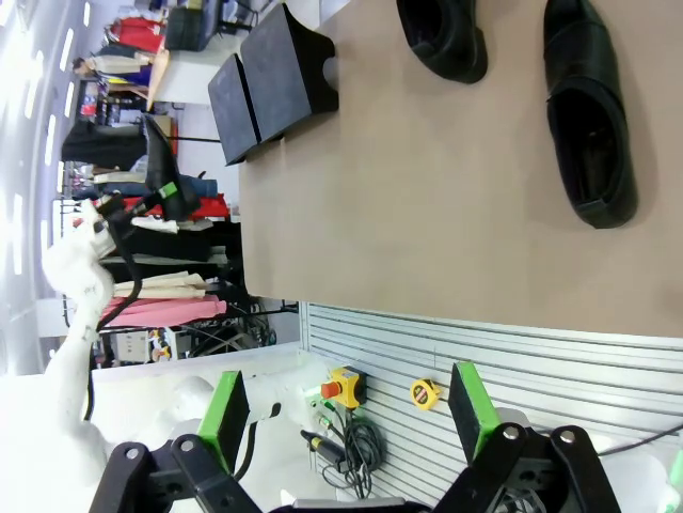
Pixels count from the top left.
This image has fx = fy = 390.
Is pixel (x=581, y=378) less than 10 inches from the camera?
Answer:
No
Could you check if pixel (x=465, y=176) is closer to the camera than 40 inches?
Answer:
Yes
What distance separates pixel (x=186, y=51) from pixel (x=569, y=78)? Measure in inches.
Answer:
135.9 inches
Say whether pixel (x=269, y=127) sits closer to the lens than pixel (x=133, y=356) does.
Answer:
Yes
If you measured from the camera, would pixel (x=11, y=169) or pixel (x=569, y=78) be closer?
Answer:
Pixel (x=569, y=78)
Work out how far pixel (x=186, y=51) is from the camera's viewpoint. Measure in inches.
Answer:
112.4 inches
